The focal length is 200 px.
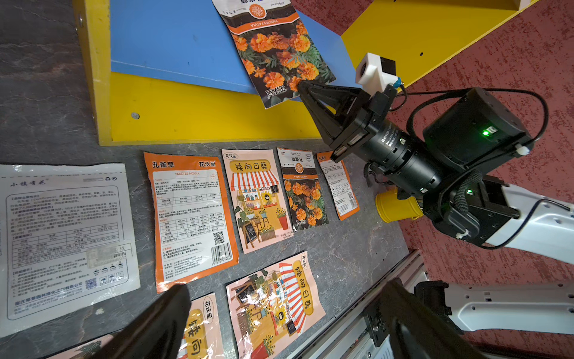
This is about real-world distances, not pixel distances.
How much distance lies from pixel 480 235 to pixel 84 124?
1.617ft

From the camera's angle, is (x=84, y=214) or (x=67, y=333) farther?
(x=84, y=214)

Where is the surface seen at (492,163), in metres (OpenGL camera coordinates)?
(0.212, 0.014, -0.206)

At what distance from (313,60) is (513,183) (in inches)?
26.06

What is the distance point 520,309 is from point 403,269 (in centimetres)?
32.0

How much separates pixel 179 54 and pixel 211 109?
0.552 ft

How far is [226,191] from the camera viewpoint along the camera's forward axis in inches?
13.27

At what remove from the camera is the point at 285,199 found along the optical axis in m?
0.415

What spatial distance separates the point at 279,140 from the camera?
462 millimetres

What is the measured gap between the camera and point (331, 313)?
0.399 m

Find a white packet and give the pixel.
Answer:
(65, 235)

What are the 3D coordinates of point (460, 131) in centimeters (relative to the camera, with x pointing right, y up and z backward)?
(17.2, 4.3, -19.7)

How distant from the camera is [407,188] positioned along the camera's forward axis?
25.2 centimetres

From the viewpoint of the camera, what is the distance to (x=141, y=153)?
0.282 metres

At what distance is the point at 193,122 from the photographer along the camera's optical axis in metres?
0.335

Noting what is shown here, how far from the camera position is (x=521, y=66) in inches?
20.65

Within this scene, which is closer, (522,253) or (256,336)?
(256,336)

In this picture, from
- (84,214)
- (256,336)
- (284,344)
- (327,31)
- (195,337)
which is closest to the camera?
(84,214)
